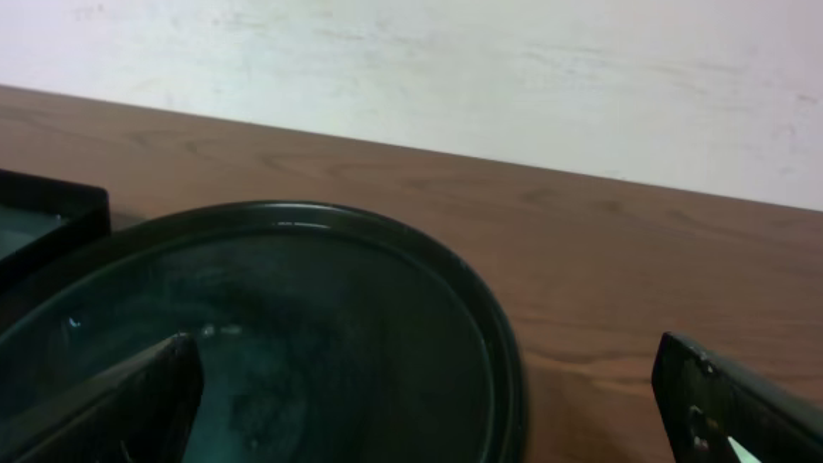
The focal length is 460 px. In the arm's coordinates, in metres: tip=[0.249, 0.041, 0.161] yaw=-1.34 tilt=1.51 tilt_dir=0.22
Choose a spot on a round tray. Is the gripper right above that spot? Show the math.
Round tray: at (343, 319)
Spot straight below the gripper: below the picture
Offset right in the picture ≈ -0.052 m
Offset up in the picture ≈ 0.191 m
Picture right, in the arm's axes = (cos(yaw), sin(yaw)) = (cos(-1.34), sin(-1.34)) = (0.229, -0.973)
Picture up, in the arm's axes = (-sin(yaw), cos(yaw)) = (0.973, 0.229)
Move = offset right × picture right + offset up × picture up = -0.052 × (0.229, -0.973) + 0.191 × (0.973, 0.229) = (0.174, 0.094) m
New position = tip + move = (0.249, 0.041) + (0.174, 0.094) = (0.423, 0.135) m
Distance to move = √(0.174² + 0.094²) = 0.198 m
Lined up (within 0.02 m)? 0.198 ≥ 0.02, so no
